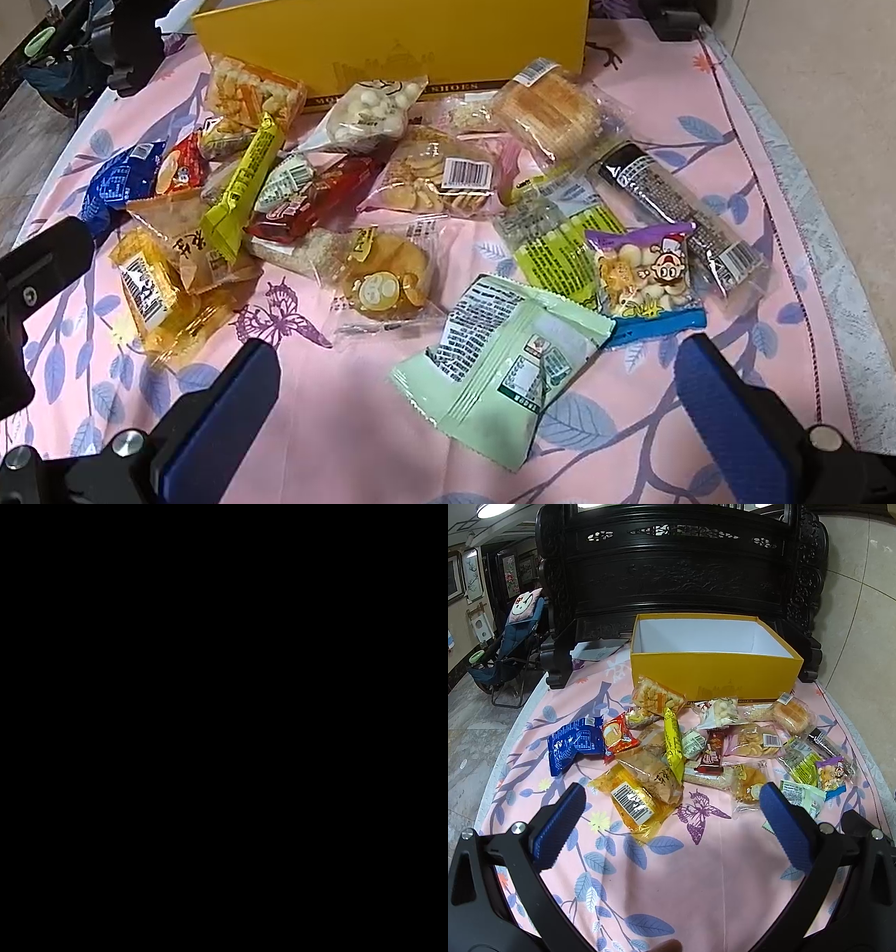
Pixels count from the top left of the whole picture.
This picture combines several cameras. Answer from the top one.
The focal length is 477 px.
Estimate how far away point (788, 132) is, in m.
0.36
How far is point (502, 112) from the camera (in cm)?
33.0
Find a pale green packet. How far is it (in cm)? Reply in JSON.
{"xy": [508, 364], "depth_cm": 23.1}
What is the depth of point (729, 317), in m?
0.27
